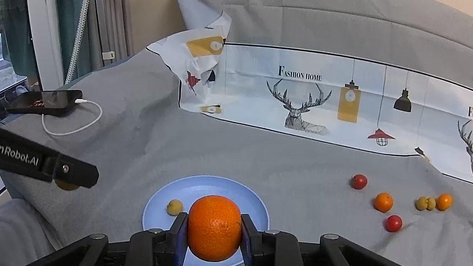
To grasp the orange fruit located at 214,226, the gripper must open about twenty-five millimetres.
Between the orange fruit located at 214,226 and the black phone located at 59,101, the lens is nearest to the orange fruit.
